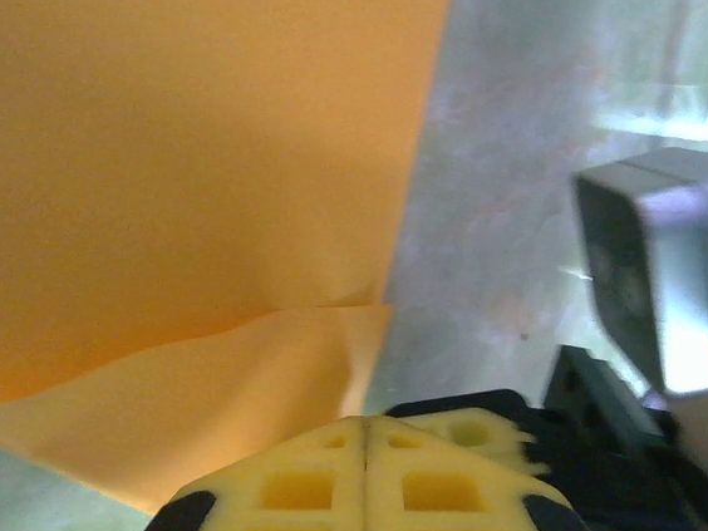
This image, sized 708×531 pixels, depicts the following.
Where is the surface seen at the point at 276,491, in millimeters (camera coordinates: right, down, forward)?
(-11, 33, 72)

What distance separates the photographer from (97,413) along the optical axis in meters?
0.086

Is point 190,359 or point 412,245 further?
point 412,245

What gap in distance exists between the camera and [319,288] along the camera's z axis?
4.63 inches

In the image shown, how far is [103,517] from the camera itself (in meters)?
0.093

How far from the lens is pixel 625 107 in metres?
0.237

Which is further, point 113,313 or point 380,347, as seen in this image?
point 380,347

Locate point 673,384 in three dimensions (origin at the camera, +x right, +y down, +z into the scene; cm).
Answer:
(6.3, 2.3, 9.5)

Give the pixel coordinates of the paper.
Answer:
(186, 146)

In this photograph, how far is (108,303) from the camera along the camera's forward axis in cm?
8.2

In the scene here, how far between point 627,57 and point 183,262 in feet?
0.732

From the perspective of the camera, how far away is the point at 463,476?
0.230 ft

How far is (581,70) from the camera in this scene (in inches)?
7.46

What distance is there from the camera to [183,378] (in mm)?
97

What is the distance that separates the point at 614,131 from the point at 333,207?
18.6 cm

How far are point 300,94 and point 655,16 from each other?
224 mm

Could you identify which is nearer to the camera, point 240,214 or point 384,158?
point 240,214
